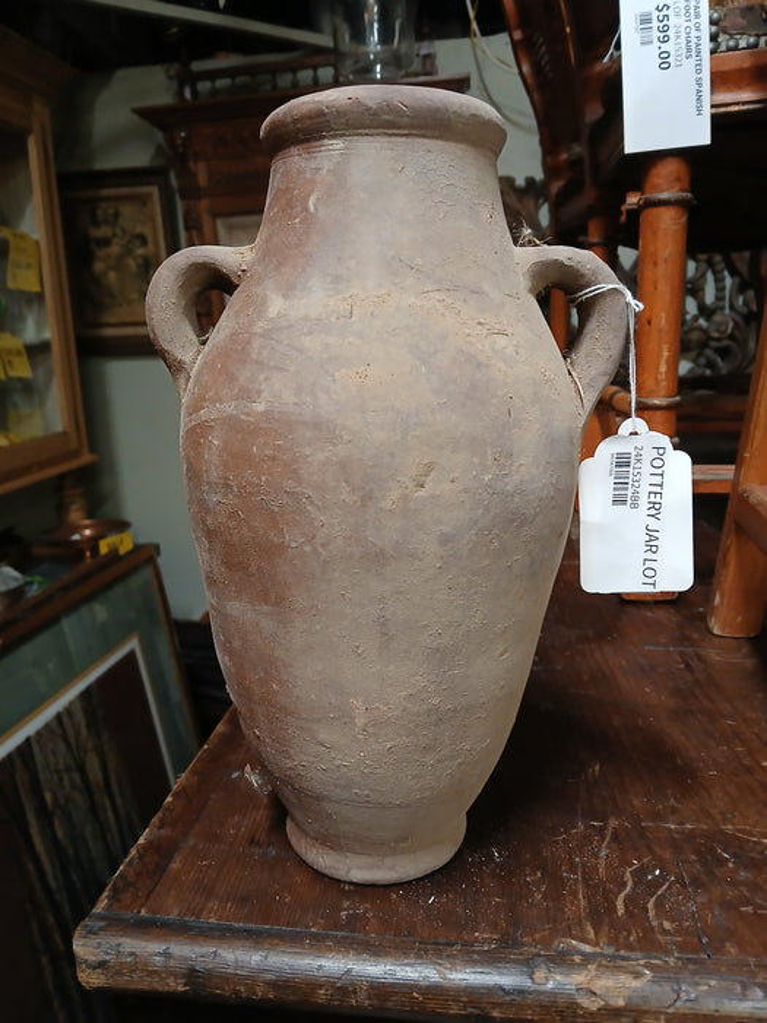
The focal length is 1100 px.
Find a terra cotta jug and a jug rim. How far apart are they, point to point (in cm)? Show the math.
Terra cotta jug: pixel (382, 465), depth ≈ 40.1 cm
Jug rim: pixel (383, 116), depth ≈ 42.1 cm
Gap across the image ≈ 13.4 cm
Depth gap = 42.1 - 40.1 = 2.0 cm
Straight-line distance = √(gap across the image² + depth gap²) = √(13.4² + 2.0²) = 13.5 cm
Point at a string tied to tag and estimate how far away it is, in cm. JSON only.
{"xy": [631, 335], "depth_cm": 49.1}
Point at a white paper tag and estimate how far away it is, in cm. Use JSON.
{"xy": [636, 515], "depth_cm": 53.3}
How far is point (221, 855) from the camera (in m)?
0.477
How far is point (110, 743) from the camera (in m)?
0.869
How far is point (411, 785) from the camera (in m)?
0.445
